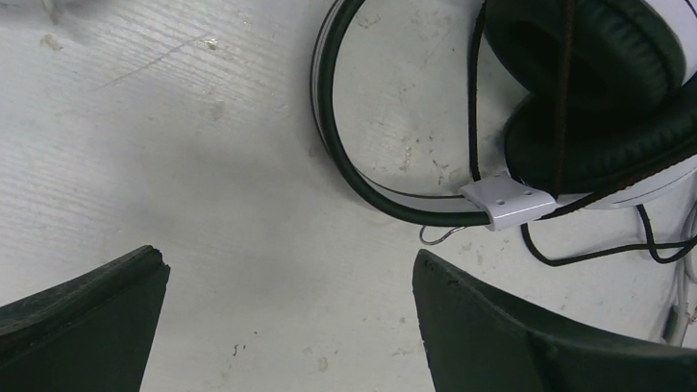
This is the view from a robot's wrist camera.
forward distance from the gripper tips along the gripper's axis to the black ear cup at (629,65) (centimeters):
7.8
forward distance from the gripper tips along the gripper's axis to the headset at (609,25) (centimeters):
8.6
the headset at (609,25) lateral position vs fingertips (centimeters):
13.2 right
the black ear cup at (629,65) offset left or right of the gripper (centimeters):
14.4 right
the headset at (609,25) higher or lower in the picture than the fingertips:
higher
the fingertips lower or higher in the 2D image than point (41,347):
higher
